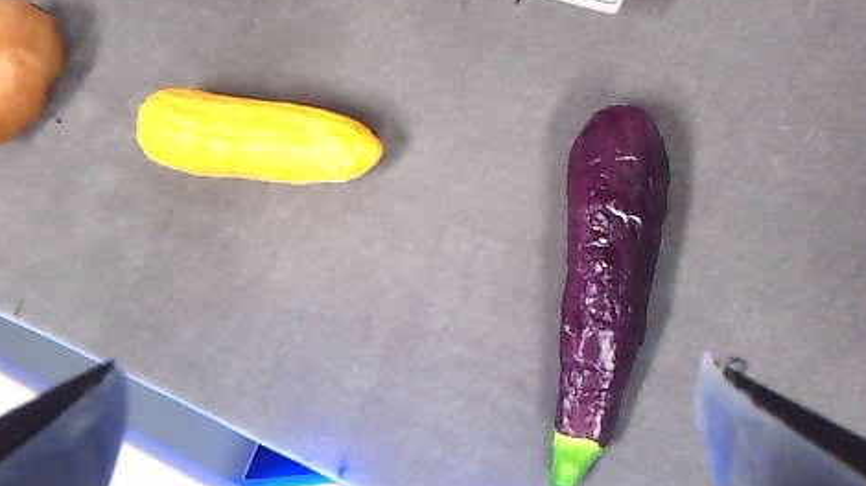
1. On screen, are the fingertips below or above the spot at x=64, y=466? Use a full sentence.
The fingertips appear above the spot at x=64, y=466 in the photo.
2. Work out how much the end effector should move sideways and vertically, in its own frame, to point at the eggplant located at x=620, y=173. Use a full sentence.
In the tool frame, pointing the fingers straight at the eggplant located at x=620, y=173 calls for a shift of 82 mm right and 34 mm down.
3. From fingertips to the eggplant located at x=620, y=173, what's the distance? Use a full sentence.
The eggplant located at x=620, y=173 is located 232 mm from the end effector's fingertips.
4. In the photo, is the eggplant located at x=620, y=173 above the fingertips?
Yes.
